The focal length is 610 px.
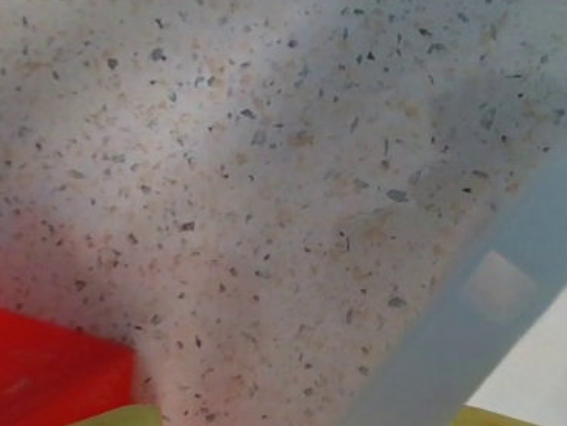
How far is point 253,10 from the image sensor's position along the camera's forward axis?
0.503 ft

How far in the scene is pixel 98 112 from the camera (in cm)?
17.1

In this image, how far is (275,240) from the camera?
6.26 inches

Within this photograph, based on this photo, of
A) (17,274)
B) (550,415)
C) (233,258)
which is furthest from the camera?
(17,274)

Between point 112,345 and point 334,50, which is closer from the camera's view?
point 334,50

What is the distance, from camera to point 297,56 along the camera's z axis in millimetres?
151

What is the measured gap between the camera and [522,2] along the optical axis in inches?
5.26

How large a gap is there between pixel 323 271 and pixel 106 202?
6.6cm

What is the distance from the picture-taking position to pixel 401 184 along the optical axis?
14.7cm

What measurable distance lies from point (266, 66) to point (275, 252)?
48 mm

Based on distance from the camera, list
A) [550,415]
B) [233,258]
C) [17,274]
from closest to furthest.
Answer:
[550,415] → [233,258] → [17,274]

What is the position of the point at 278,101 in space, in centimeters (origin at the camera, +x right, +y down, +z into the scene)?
(-0.1, -2.8, 15.4)

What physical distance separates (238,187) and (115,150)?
38 millimetres

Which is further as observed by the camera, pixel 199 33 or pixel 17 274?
pixel 17 274

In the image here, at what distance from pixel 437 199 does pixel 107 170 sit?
9.1 centimetres

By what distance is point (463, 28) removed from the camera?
0.453 ft

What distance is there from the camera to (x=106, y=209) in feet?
0.573

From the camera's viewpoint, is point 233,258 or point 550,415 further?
point 233,258

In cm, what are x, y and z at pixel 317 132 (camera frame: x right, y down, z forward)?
(0.9, -2.0, 15.2)

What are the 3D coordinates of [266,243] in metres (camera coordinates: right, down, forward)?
(-0.005, 0.008, 0.160)

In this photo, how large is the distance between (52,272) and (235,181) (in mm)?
67

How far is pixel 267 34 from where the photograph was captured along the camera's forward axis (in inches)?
6.02

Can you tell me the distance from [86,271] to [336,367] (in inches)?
3.08
